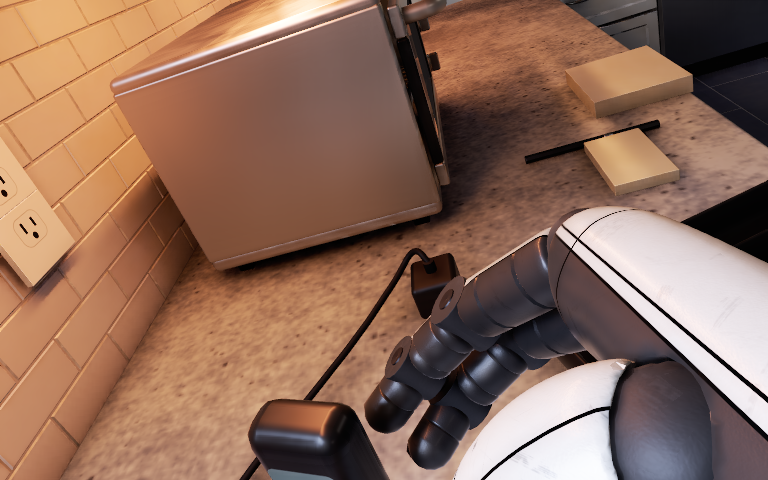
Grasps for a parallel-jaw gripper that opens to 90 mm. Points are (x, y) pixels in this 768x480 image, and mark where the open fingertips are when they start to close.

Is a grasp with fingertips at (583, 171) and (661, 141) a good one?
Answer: Yes

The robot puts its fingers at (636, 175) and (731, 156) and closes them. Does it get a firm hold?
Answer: No

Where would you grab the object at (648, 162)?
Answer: [[587, 173], [669, 152]]

